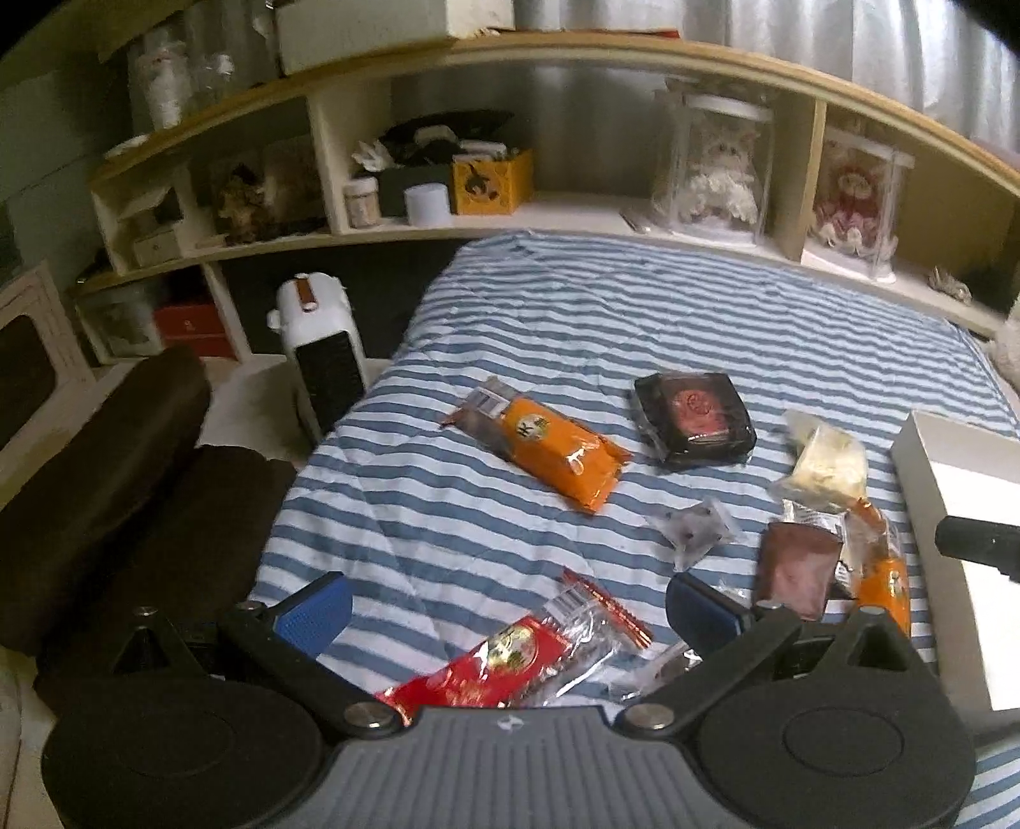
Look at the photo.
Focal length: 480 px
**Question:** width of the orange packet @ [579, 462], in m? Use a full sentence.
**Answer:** A grasp on the orange packet @ [579, 462] requires a jaw opening of about 0.044 m.

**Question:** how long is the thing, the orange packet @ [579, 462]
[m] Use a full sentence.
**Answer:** The estimated length of the orange packet @ [579, 462] is 0.119 m.

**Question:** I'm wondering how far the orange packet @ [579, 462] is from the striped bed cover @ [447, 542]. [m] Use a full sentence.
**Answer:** In the real scene, the striped bed cover @ [447, 542] and the orange packet @ [579, 462] are separated by 0.096 m, point to point.

